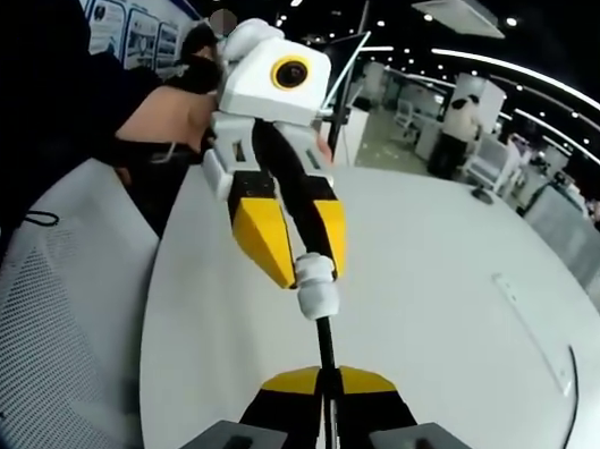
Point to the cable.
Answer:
[327, 349]

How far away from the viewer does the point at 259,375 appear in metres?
0.194

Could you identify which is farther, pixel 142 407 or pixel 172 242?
pixel 172 242

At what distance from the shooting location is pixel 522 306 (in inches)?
11.56

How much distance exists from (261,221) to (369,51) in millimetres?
5984

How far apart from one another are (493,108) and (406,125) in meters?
2.682

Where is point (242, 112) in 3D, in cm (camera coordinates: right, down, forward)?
(-4.3, -8.3, 16.0)

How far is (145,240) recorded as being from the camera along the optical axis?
0.309 metres

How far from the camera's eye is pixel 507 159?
1753 mm

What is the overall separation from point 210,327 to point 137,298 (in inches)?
4.61

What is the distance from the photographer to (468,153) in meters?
2.530

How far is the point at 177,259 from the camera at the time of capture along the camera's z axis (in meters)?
0.303

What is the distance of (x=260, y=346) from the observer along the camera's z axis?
0.221 metres

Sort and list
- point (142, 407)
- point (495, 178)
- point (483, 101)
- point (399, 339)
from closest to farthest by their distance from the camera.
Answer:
point (142, 407), point (399, 339), point (495, 178), point (483, 101)

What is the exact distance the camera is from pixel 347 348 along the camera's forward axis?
22.9 cm

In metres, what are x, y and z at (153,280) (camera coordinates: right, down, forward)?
(-0.193, 0.067, 0.266)

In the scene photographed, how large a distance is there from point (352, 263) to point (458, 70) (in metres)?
6.392

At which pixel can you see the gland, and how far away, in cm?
(315, 288), 10.7 cm
